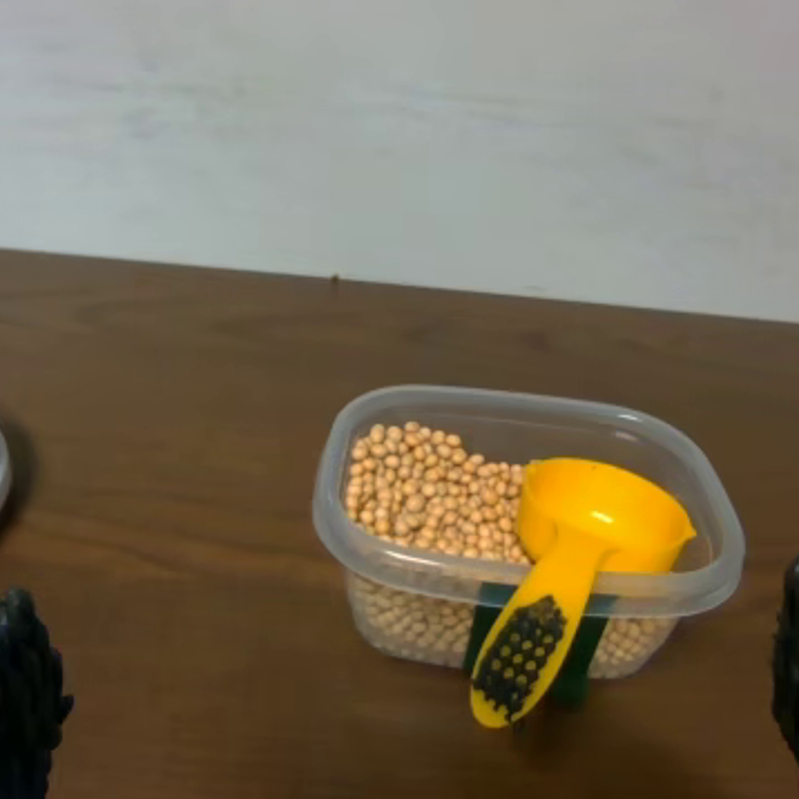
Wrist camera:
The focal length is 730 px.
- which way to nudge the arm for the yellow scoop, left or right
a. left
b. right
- b. right
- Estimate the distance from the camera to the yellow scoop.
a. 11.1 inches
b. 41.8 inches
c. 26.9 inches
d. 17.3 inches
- a. 11.1 inches
